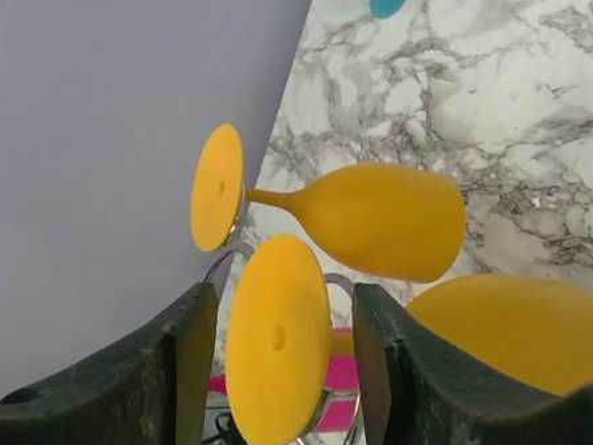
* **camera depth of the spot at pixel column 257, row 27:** 30 inches
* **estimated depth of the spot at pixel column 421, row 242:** 13 inches
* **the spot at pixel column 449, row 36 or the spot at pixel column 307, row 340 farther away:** The spot at pixel column 449, row 36
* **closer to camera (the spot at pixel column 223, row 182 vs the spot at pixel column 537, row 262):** The spot at pixel column 223, row 182
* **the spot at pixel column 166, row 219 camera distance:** 31 inches
